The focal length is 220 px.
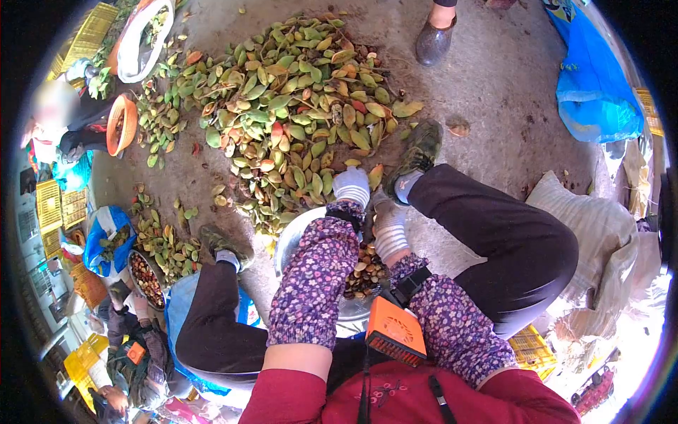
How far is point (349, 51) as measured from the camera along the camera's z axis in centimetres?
42.5

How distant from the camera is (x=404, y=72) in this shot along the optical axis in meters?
0.491

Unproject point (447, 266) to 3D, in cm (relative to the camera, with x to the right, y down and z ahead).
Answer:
(33.4, 14.2, 64.0)

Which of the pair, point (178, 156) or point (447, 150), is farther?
point (178, 156)

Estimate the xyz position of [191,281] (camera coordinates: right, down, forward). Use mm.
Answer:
(-556, 215, 625)

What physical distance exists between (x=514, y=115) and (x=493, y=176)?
0.233 meters

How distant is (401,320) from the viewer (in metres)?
0.292

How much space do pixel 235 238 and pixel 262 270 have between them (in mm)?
148

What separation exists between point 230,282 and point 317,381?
439 millimetres

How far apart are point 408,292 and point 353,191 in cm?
23.6

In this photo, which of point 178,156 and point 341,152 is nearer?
point 341,152

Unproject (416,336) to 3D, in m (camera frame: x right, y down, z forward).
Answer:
(0.101, 0.162, 0.267)

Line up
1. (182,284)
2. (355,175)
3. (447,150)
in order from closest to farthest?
(355,175)
(447,150)
(182,284)

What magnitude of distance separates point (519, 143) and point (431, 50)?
401 millimetres

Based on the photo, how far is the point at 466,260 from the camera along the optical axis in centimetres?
62.7

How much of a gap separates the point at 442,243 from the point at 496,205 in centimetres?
34.1

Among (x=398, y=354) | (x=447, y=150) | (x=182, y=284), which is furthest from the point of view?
(x=182, y=284)

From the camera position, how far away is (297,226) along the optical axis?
1.763 ft

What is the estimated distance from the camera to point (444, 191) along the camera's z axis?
1.309 feet

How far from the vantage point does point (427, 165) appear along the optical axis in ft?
1.551

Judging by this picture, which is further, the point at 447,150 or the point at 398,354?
the point at 447,150

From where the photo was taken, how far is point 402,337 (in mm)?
254

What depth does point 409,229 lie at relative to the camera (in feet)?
2.045
